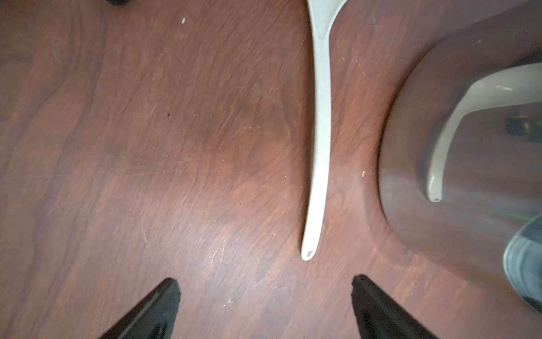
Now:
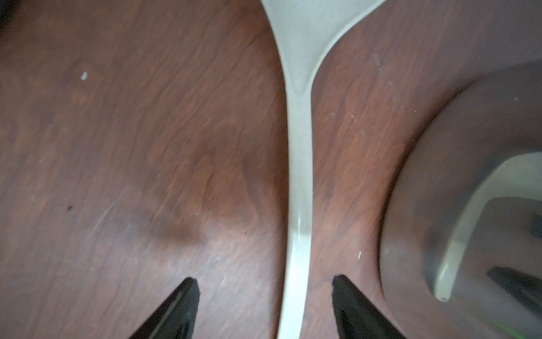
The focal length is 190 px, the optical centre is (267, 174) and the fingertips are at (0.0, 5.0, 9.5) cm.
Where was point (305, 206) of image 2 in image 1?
[326, 124]
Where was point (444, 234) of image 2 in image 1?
[429, 148]
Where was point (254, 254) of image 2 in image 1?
[288, 164]
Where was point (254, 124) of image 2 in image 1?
[289, 62]
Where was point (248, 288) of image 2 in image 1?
[282, 191]
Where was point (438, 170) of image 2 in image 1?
[423, 102]
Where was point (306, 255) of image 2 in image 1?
[326, 166]
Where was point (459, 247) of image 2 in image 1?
[442, 155]
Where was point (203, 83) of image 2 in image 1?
[256, 30]
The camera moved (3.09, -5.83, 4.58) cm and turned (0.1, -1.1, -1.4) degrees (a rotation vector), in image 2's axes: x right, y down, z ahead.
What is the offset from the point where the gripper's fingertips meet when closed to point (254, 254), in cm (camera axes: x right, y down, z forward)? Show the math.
Same point in image 1: (288, 164)
Lens distortion: small
With the camera's turn undone = (288, 164) rotated by (-0.1, 1.1, 1.4) degrees = (292, 165)
Shift in y = 165 − 254 = -89 px
Pixels from centre = 165 − 174 = -9 px
Depth = (focal length × move down − pixels from centre × move ahead) / shift = (190 × (-5.83) − (-9) × 4.58) / (-89) = (-1107.7 − (-41.22)) / (-89) = -1066.48 / (-89) = 12.0 cm
Right of the camera ≈ -0.8 cm
Down from the camera ≈ 4.7 cm
Offset = (right, down, depth) − fingertips = (-0.8, 4.7, 12.0) − (0.0, 5.0, 9.5) = (-0.8, -0.3, 2.5) cm
Would closing now pinch that exact spot? no
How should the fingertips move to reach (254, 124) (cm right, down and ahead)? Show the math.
Same point in image 1: (289, 62)
Lens distortion: small, but non-square pixels can throw off triangulation
Depth ≈ 11.1 cm
Right of the camera ≈ -0.7 cm
Down from the camera ≈ -2.7 cm
Offset = (right, down, depth) − fingertips = (-0.7, -2.7, 11.1) − (0.0, 5.0, 9.5) = (-0.7, -7.7, 1.6) cm
Would closing now pinch that exact spot? no
